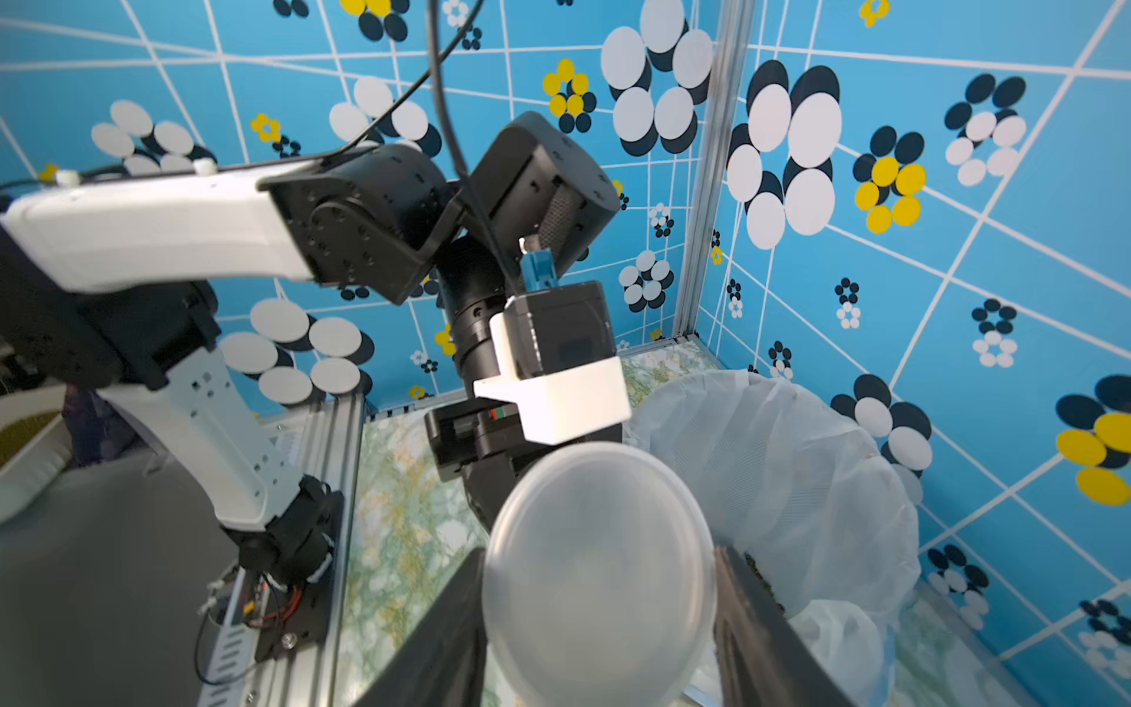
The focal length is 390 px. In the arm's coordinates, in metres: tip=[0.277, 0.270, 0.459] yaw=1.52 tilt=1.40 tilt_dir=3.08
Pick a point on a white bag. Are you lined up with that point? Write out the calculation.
White bag: at (799, 492)
Where the gripper would land if lowered straight down: (589, 570)
Gap right in the image: about 0.240 m
Gap up in the image: about 0.209 m
Image right, in the arm's axes = (cos(yaw), sin(yaw)) = (cos(1.52), sin(1.52)) = (0.051, 0.999)
Image up, in the arm's axes = (-sin(yaw), cos(yaw)) = (-0.999, 0.051)
Move = gap right * image right + gap up * image up = 0.240 * (0.051, 0.999) + 0.209 * (-0.999, 0.051) = (-0.197, 0.250) m
Target = tip + move = (0.277, 0.270) + (-0.197, 0.250) = (0.080, 0.520) m
Distance to move = sqrt((-0.197)^2 + 0.250^2) = 0.318 m
Lined up (within 0.02 m)? 0.318 >= 0.02, so no
